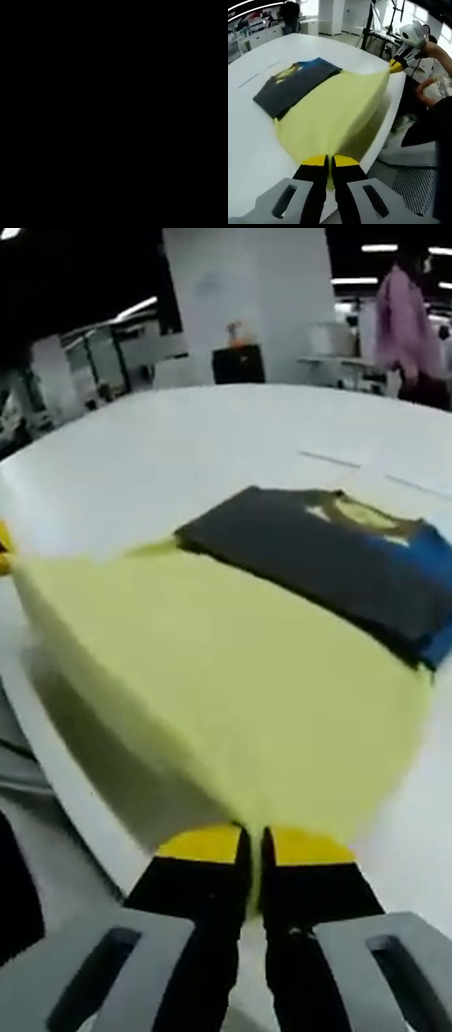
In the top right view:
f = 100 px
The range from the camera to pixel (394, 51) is 1.438 metres.
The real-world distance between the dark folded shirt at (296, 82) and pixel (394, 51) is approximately 1.899 metres.
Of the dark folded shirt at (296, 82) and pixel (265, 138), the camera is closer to pixel (265, 138).
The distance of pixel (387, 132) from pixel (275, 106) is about 0.331 metres.
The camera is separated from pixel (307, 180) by 0.062 metres.
